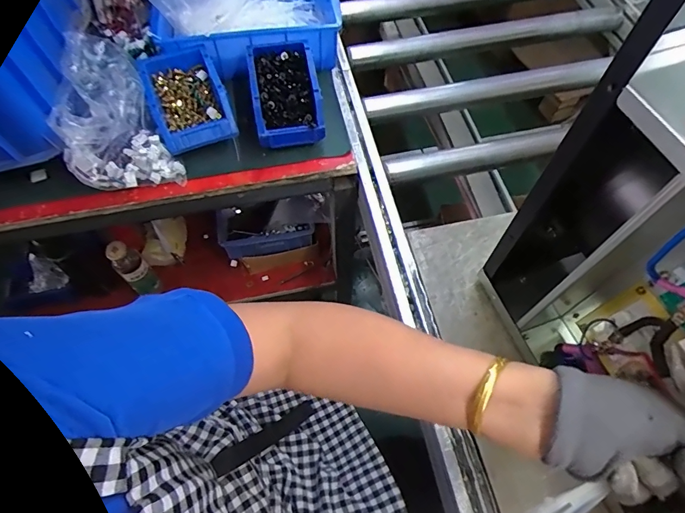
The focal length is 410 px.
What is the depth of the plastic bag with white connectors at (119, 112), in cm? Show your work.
Opposite edges: (67, 32), (142, 185)
Actual span ≈ 24.7 cm
Span in the image = sqrt((142 - 67)^2 + (185 - 32)^2) = 170 px
Distance from the camera = focal length * actual span / span in the image = 410 * 24.7 / 170 = 59.6 cm
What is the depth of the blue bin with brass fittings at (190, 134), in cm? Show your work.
Opposite edges: (172, 54), (202, 147)
Actual span ≈ 14.8 cm
Span in the image = sqrt((202 - 172)^2 + (147 - 54)^2) = 98 px
Distance from the camera = focal length * actual span / span in the image = 410 * 14.8 / 98 = 61.9 cm
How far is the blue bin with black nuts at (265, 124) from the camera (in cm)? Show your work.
Opposite edges: (277, 43), (290, 147)
Actual span ≈ 16.1 cm
Span in the image = sqrt((290 - 277)^2 + (147 - 43)^2) = 105 px
Distance from the camera = focal length * actual span / span in the image = 410 * 16.1 / 105 = 62.9 cm
